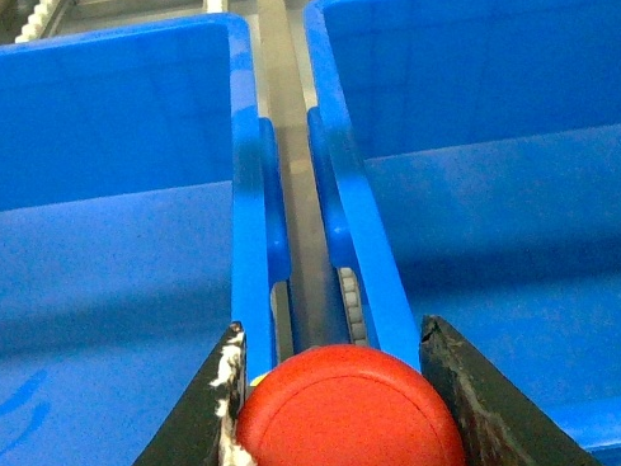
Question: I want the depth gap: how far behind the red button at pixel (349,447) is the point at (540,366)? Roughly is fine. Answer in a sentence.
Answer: In this image, the point at (540,366) is behind the red button at pixel (349,447) by roughly 27 cm.

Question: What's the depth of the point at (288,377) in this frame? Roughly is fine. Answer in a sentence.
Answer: The photo places the point at (288,377) at a depth of 8 cm.

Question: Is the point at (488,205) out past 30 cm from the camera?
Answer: Yes

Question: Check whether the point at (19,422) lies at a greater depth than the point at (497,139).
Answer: No

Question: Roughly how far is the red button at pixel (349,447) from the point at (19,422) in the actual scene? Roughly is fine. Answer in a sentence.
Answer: The Euclidean distance from the red button at pixel (349,447) to the point at (19,422) measures 36 cm.

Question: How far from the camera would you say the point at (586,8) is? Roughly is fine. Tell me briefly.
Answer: The point at (586,8) is at a depth of 39 cm.

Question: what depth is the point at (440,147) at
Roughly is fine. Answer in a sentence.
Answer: Relative to the camera, the point at (440,147) sits at a depth of 48 cm.

